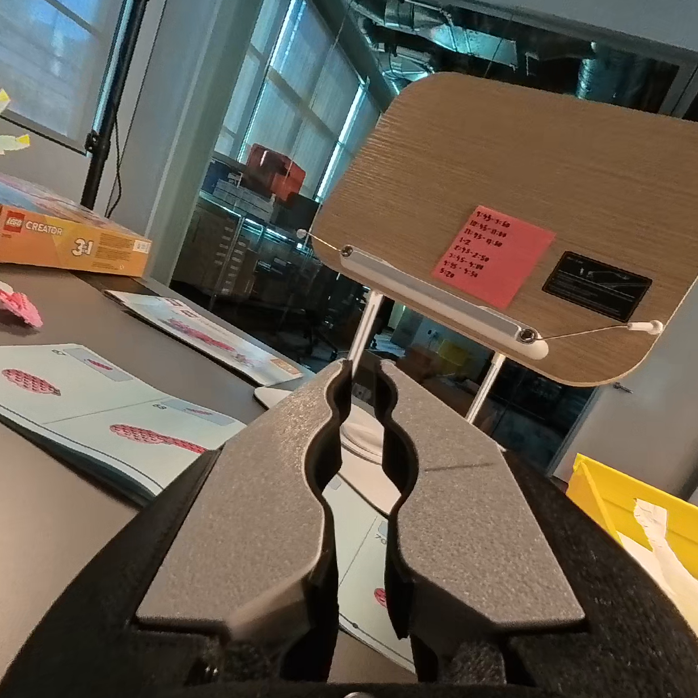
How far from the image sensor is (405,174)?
0.48m

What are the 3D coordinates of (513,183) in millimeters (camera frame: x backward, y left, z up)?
(-428, -151, 145)

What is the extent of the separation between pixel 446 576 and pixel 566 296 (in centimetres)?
35.4

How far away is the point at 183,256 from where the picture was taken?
156.43 inches

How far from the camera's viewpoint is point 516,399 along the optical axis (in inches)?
167.85

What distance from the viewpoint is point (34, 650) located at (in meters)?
0.06

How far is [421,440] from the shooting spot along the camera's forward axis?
9.6cm

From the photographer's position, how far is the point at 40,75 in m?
3.04

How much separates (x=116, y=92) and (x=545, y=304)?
97.6 centimetres

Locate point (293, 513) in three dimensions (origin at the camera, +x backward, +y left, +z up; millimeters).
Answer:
(-79, 9, -30)

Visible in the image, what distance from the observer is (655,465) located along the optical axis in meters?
3.41

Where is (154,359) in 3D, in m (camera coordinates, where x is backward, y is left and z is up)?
(-0.442, 0.181, -0.014)

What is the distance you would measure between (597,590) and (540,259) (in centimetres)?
36.8

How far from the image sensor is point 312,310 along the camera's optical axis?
489.7 cm

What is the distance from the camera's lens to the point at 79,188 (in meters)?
3.39
